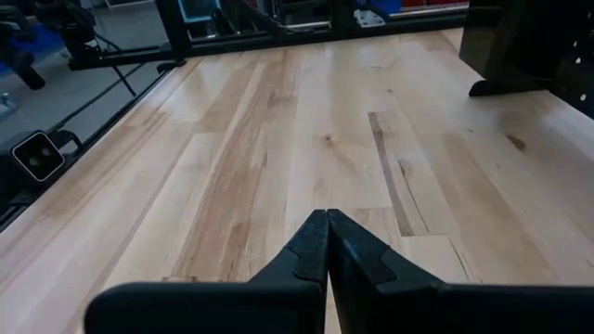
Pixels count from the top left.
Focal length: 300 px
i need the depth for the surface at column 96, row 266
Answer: 9 in
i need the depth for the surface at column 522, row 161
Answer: 11 in
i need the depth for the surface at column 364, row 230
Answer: 3 in
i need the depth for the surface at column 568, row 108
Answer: 13 in
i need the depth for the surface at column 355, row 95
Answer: 17 in
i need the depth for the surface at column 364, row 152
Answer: 12 in
